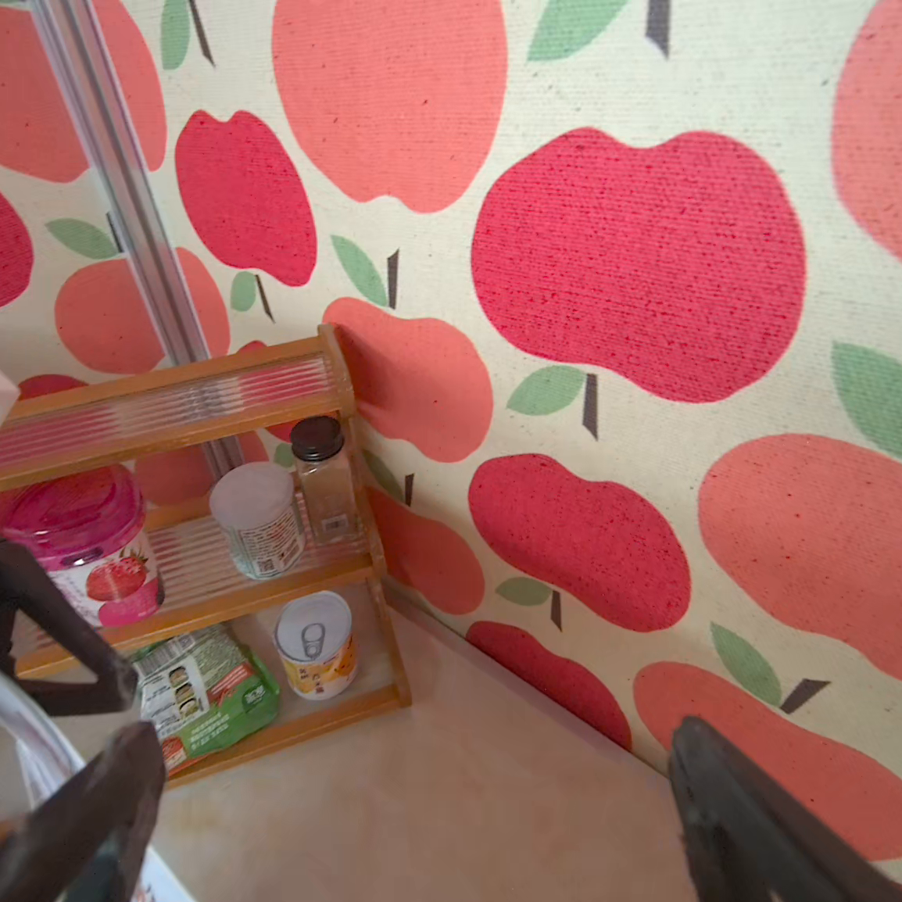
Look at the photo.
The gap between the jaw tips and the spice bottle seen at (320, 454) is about 34 centimeters.
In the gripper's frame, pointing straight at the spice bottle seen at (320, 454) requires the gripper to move down.
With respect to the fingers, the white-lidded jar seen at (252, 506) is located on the left.
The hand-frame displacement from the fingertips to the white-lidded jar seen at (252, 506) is 13 centimeters left, 14 centimeters down and 30 centimeters forward.
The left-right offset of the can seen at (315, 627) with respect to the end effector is 9 centimeters left.
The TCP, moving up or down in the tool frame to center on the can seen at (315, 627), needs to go 28 centimeters down.
